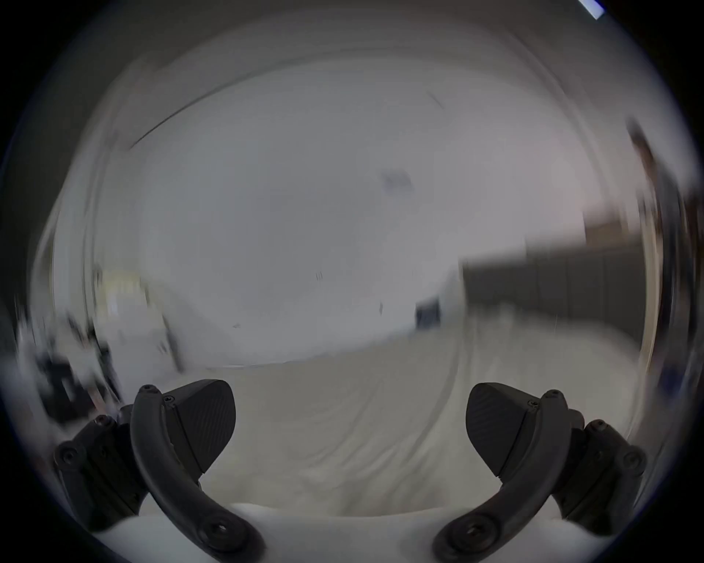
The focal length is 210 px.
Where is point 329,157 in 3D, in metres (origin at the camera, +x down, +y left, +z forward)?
(-0.892, 0.166, 1.323)

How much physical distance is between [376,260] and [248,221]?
3.005 feet

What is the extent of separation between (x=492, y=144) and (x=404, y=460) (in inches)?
94.02

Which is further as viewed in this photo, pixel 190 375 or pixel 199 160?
pixel 199 160

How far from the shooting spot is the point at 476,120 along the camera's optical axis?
1.42 metres

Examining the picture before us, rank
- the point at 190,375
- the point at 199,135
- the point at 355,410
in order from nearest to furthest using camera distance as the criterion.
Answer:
1. the point at 355,410
2. the point at 190,375
3. the point at 199,135

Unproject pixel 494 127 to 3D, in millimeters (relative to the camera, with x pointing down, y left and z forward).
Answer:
(-1625, -1492, 1435)

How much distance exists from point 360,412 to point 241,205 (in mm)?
1446

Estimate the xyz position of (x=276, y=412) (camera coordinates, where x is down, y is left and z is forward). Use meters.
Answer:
(0.435, 0.252, 0.579)

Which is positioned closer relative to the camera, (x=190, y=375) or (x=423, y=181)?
(x=190, y=375)

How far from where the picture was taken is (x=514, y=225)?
1.42 metres

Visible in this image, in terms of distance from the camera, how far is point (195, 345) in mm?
1233

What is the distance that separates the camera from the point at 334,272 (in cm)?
131.6

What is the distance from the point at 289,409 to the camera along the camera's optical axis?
1.937 feet

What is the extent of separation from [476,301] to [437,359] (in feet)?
1.87

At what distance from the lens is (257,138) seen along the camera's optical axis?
128.5 cm

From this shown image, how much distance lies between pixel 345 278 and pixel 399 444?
3.386 feet

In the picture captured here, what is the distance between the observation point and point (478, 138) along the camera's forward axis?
4.634ft

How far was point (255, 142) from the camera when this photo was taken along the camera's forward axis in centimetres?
128.5

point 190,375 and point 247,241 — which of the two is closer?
point 190,375

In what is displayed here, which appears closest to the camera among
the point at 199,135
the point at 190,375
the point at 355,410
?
the point at 355,410

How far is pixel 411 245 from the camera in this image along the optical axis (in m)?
1.35

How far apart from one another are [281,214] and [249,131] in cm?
86.0
